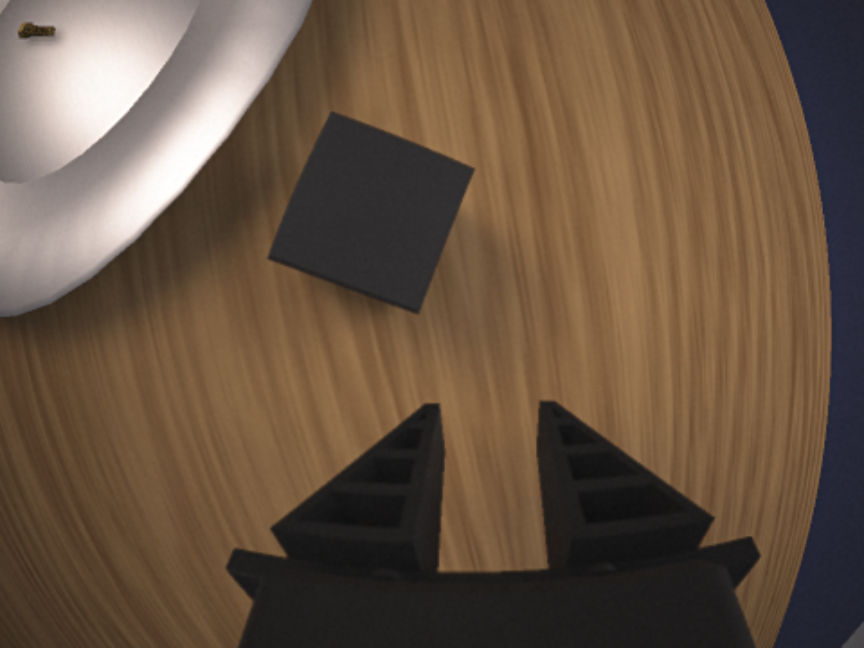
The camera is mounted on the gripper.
Current distance from fingertips to the point at x=580, y=254? Roughly is fine.
9 cm.
What tool-frame translation puts the tip on the cube? Roughly is fine.
3 cm left, 5 cm up and 2 cm forward.
Can you tell me the distance from the gripper's fingers to the point at x=467, y=558? Roughly is fine.
9 cm.
how do i move the hand so it points straight at the point at x=544, y=62, left/right and up/down
Roughly is fine.
2 cm right and 10 cm up.
Forward distance along the gripper's axis, fingertips to the point at x=544, y=62? Roughly is fine.
10 cm.
